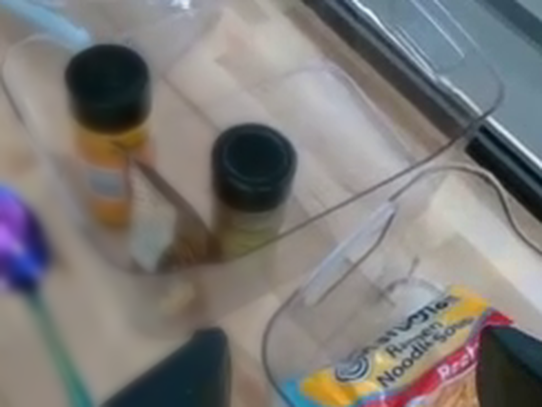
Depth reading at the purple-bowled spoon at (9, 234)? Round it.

It's about 43 cm away.

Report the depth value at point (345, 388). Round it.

Looks like 37 cm.

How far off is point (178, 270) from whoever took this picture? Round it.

Somewhere near 38 cm.

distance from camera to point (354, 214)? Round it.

49 cm or so.

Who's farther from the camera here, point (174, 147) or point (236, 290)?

Point (174, 147), it's more distant.

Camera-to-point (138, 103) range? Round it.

Close to 38 cm.

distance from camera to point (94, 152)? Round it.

Estimated at 40 cm.

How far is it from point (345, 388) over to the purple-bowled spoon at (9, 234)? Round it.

roughly 21 cm

